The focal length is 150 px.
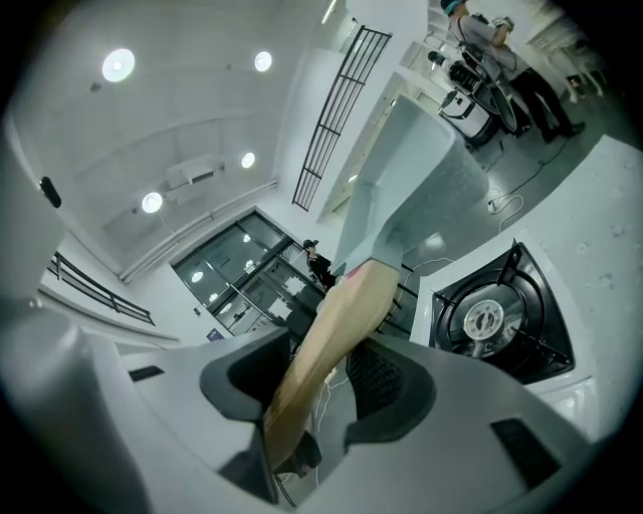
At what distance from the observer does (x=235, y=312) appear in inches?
146.44

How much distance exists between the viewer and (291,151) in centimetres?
479.2

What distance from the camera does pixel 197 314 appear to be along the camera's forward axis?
10.097ft

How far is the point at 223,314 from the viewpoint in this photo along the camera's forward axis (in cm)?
358.1

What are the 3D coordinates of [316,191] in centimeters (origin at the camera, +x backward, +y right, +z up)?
(-524.9, -10.5, 229.4)

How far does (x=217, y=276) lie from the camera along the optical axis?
13.450 feet

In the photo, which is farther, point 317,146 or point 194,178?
point 317,146

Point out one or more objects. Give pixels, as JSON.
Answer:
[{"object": "stove", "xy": [496, 316]}, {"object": "handle", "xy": [338, 331]}]

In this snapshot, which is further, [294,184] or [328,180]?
[294,184]

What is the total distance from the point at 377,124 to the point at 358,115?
106.7 cm

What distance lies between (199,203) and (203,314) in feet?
11.48

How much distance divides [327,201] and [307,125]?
2637 millimetres

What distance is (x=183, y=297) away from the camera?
3.14m

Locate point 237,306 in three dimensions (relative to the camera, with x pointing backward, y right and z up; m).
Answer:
(-3.827, -2.300, -1.461)

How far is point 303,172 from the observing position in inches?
199.22

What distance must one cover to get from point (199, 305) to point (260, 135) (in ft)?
18.39

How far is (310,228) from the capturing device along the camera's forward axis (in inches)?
229.00

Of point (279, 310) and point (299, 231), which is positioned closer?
point (279, 310)
